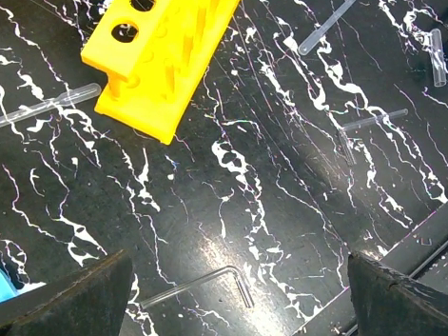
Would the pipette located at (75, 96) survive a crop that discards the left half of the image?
No
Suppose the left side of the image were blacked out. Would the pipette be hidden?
Yes
